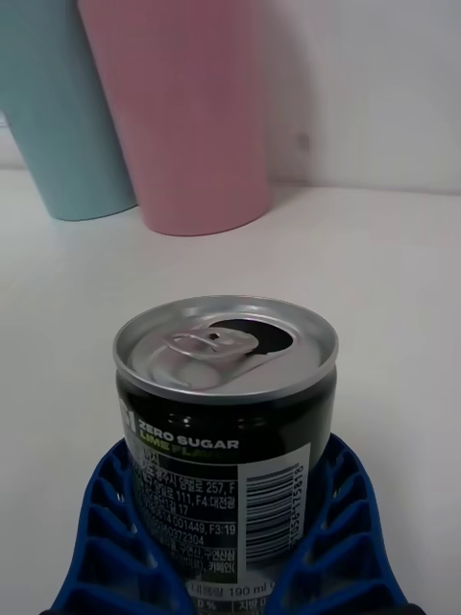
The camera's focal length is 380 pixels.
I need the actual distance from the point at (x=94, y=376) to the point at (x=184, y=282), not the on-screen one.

11.3 centimeters.

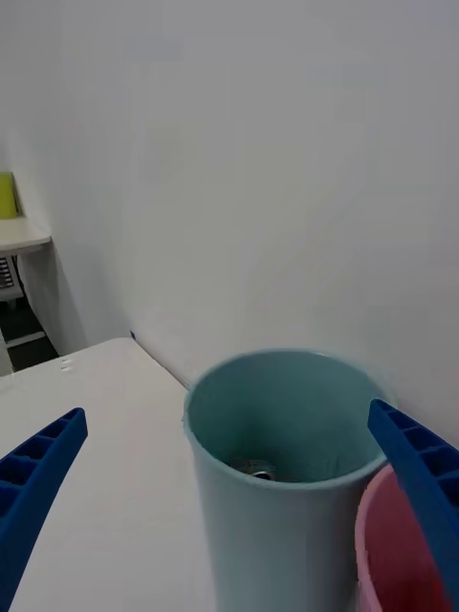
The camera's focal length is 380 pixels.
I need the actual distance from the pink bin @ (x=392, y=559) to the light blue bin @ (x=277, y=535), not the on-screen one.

7.5 centimeters.

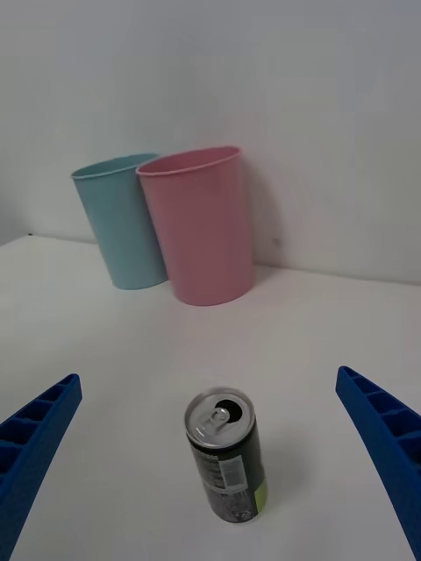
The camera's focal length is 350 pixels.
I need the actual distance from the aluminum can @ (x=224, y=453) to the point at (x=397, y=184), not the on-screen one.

42.8 centimeters.

